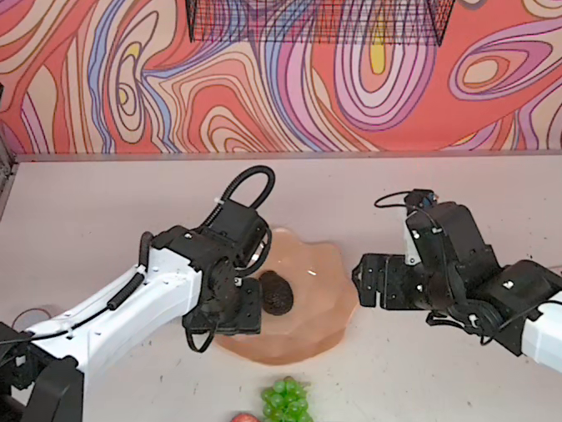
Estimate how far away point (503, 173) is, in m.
1.254
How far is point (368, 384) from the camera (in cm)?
93.0
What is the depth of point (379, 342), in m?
0.980
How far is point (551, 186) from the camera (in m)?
1.231
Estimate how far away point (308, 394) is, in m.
0.912
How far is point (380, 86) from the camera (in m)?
1.163
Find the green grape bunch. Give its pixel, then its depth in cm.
(287, 415), 84.5 cm
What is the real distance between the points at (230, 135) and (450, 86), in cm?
44.0
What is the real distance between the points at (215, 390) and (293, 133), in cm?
55.9
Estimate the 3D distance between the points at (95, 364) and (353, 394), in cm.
53.1
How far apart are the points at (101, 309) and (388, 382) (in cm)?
55.0
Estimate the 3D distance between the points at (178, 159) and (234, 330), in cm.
56.9
